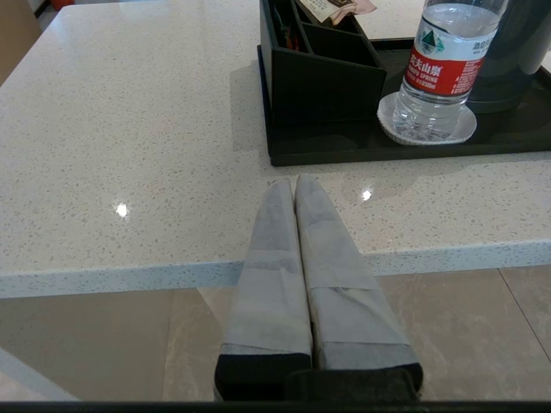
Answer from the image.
[INFO] larger camera distance the spot at (185, 388) or the spot at (32, 161): the spot at (185, 388)
[INFO] depth to the spot at (525, 359): 110.3 cm
[INFO] the spot at (134, 182) → the spot at (548, 123) length: 45.3 cm
[INFO] camera proximity the spot at (134, 182) vs the spot at (548, 123): the spot at (134, 182)
[INFO] the spot at (483, 310) camera range: 120.8 cm
[INFO] estimated 3D distance, the spot at (274, 60) to the spot at (185, 388): 97.3 cm
[INFO] the spot at (274, 60) camera depth: 36.5 cm
